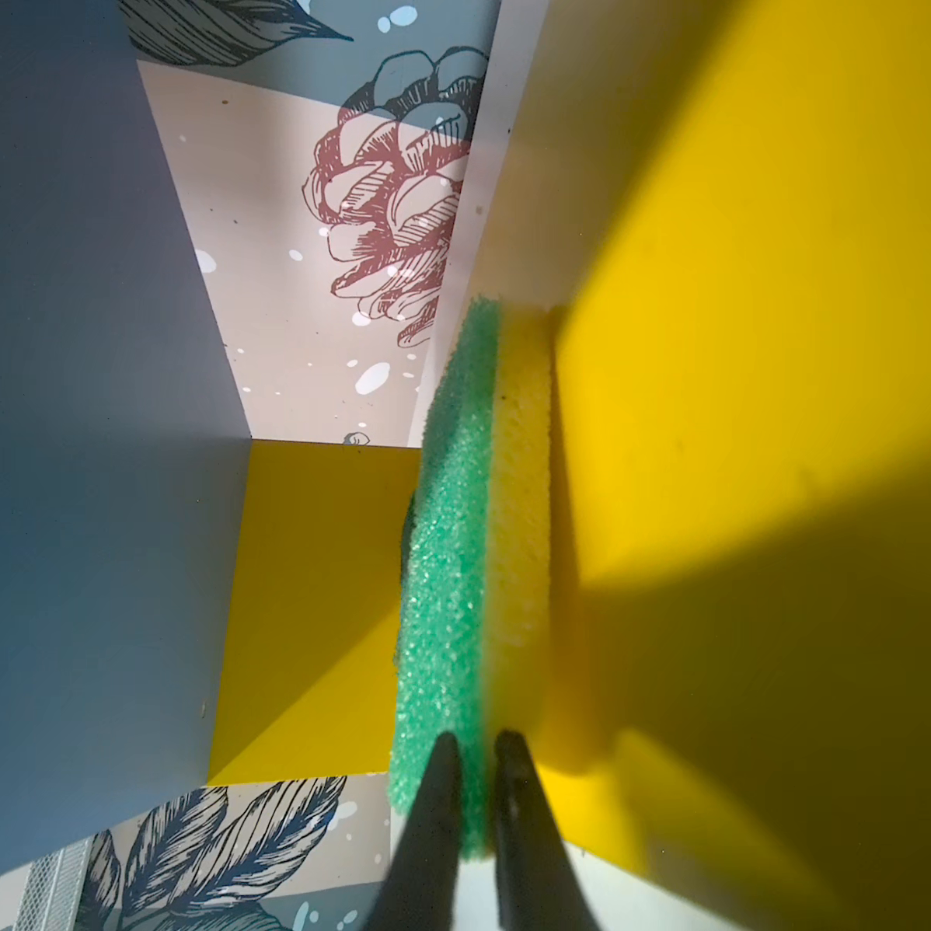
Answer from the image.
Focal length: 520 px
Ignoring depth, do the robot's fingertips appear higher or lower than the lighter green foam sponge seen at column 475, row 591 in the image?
lower
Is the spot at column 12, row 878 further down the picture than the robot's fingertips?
yes
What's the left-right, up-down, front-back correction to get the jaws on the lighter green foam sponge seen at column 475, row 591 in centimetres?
0.1 centimetres left, 1.8 centimetres up and 2.2 centimetres forward
